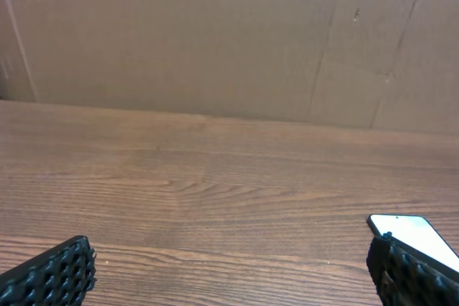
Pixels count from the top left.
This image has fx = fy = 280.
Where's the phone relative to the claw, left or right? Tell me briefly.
Right, I think.
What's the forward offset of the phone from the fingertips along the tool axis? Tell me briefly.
Approximately 193 millimetres.
